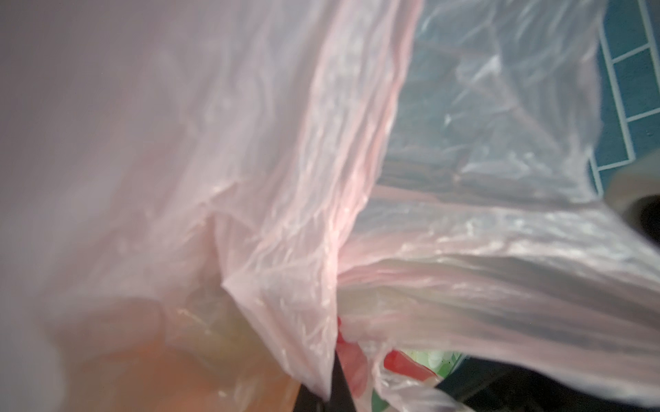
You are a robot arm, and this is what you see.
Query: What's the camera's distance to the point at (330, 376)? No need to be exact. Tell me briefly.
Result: About 8 cm from the camera.
